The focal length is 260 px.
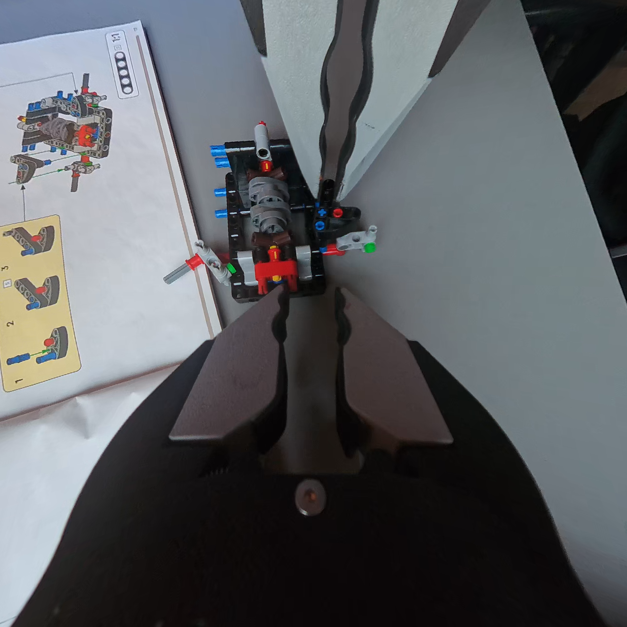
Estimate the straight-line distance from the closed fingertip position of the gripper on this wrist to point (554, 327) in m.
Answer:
0.157

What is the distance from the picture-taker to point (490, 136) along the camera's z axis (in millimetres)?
197

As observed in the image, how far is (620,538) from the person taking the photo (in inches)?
5.70

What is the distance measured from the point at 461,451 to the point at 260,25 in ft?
0.462

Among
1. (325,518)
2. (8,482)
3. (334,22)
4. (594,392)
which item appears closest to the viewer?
(325,518)

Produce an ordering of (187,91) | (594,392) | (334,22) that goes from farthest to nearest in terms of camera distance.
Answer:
(187,91), (594,392), (334,22)

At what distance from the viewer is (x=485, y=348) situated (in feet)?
0.536

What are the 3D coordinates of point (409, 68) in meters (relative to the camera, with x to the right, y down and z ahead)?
(0.034, -0.088, 0.094)

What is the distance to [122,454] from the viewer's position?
60mm

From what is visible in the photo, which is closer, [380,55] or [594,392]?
[380,55]

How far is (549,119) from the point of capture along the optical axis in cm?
20.3

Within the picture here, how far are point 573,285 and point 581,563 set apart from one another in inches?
6.29

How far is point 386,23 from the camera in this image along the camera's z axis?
85mm

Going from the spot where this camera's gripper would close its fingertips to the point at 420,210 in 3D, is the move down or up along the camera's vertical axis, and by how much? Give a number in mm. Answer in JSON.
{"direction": "up", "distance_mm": 56}

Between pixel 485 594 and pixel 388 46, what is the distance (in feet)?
0.467

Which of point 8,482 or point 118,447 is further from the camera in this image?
point 8,482

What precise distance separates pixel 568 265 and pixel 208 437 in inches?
9.33

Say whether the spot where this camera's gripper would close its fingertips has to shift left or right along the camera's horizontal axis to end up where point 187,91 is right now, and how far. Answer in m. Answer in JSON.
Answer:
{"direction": "left", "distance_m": 0.092}

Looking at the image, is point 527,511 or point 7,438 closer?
point 527,511

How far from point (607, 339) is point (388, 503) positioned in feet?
0.695

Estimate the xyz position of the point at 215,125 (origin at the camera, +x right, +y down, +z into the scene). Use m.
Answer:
(-0.069, -0.133, 0.187)

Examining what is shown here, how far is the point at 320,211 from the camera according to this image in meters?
0.135

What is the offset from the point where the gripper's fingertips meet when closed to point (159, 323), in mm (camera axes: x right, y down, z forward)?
(-89, 21, 1)

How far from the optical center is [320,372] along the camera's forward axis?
15.5cm

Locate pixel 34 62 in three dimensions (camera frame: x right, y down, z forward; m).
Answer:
(-0.198, -0.178, 0.186)

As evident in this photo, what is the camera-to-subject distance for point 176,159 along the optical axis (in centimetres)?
17.5

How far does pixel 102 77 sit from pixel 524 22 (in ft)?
1.109
